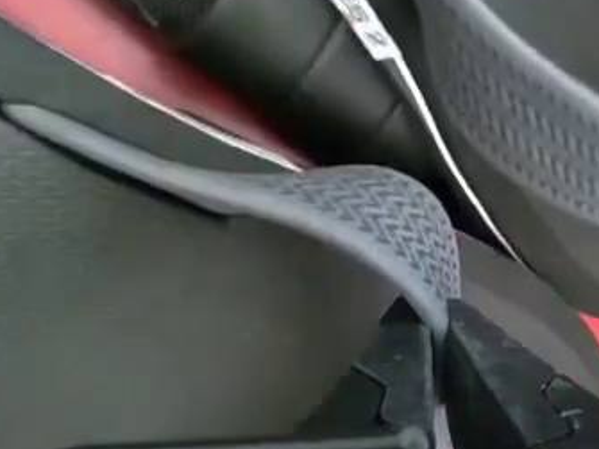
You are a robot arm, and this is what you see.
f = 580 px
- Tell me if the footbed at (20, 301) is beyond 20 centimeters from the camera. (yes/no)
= no
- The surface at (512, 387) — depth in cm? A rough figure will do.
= 7
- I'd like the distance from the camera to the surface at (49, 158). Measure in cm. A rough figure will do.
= 11
